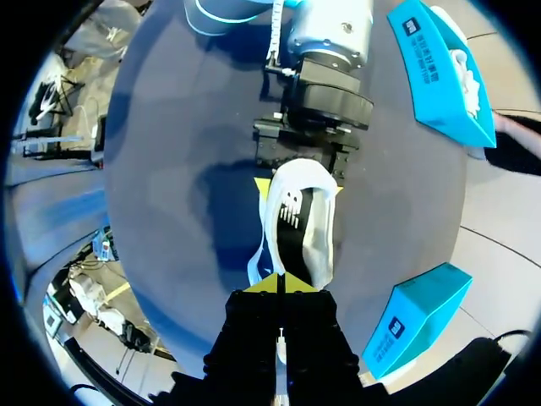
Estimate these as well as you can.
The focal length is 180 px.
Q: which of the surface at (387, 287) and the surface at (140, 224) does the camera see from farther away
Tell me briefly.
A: That would be the surface at (387, 287).
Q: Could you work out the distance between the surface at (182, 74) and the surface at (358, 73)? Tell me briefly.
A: ~31.4 cm
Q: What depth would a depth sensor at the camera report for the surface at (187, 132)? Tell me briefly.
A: Approximately 22.7 cm.
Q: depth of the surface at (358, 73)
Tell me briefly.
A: I'd say 23.9 cm.
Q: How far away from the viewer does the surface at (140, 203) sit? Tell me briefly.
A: I'd estimate 23.5 cm.
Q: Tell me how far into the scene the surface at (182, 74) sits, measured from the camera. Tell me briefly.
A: It's 19.8 cm away.
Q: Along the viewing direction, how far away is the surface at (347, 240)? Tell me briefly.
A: Its depth is about 30.8 cm.
